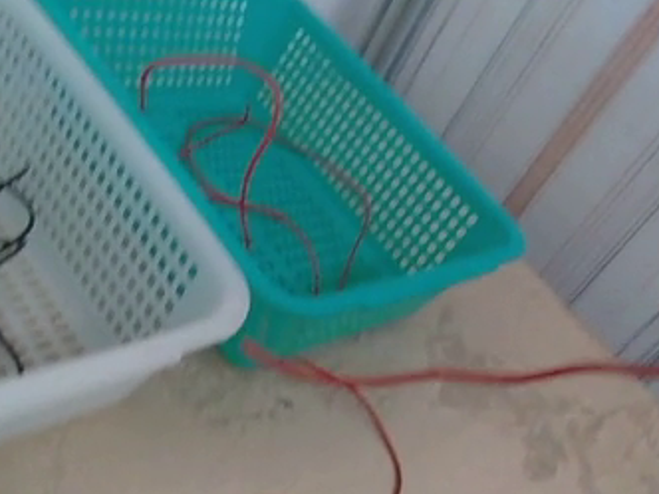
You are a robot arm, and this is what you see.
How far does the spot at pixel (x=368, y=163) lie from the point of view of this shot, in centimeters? Roughly 67.9 cm.
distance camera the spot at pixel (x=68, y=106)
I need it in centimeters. The spot at pixel (x=68, y=106) sits about 49.7 cm away.
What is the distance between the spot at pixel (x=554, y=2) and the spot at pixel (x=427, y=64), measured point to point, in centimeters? Close to 16.5 cm.
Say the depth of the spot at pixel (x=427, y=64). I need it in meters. The spot at pixel (x=427, y=64) sits about 0.908 m away.
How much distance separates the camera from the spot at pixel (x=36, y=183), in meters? About 0.514 m from the camera.
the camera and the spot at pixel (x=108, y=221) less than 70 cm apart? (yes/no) Yes.
